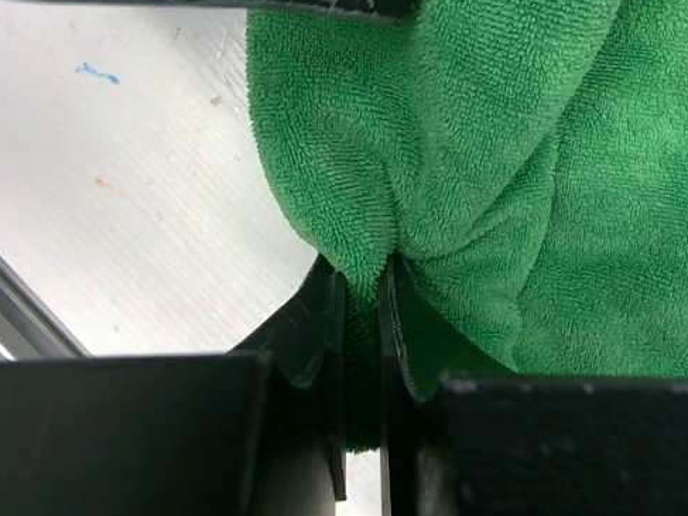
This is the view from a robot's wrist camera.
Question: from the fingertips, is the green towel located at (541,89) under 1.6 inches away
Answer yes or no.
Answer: No.

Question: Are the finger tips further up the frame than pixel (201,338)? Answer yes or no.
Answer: Yes.

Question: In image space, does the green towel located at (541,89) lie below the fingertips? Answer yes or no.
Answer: No.

